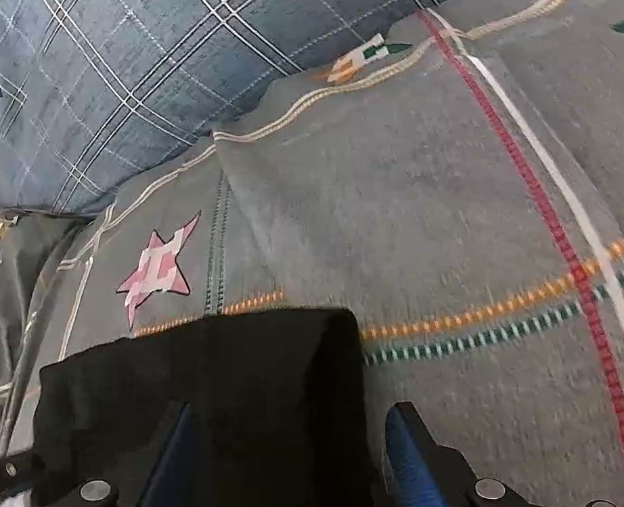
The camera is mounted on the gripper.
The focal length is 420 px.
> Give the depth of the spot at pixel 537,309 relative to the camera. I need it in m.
0.126 m, roughly.
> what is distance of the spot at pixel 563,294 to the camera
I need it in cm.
Maybe 12.2 cm.
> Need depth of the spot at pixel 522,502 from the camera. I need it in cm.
Around 6.7 cm.
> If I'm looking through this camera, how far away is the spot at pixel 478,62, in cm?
About 20.9 cm.
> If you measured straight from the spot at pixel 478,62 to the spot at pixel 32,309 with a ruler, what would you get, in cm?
Best guess: 57.7 cm.
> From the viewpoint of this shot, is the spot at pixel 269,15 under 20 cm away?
no
